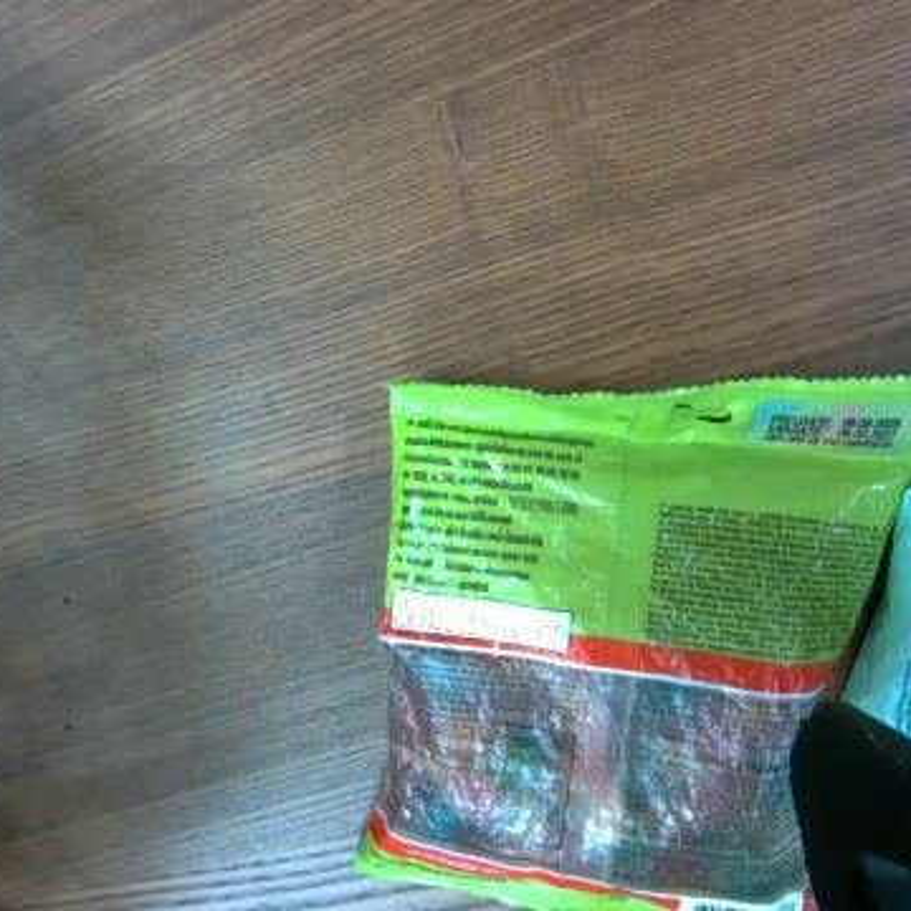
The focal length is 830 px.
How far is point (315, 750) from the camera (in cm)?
27.2
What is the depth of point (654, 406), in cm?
21.8
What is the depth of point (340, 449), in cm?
25.8
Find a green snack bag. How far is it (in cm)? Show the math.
Position in the image: (644, 532)
Endpoints: (386, 616), (838, 650)
Size in pixels = sqrt((838 - 386)**2 + (650 - 616)**2) = 453 px
Physical size ~ 12.1 cm
Distance = focal length * physical size / size in pixels = 830 * 12.1 / 453 = 22.2 cm
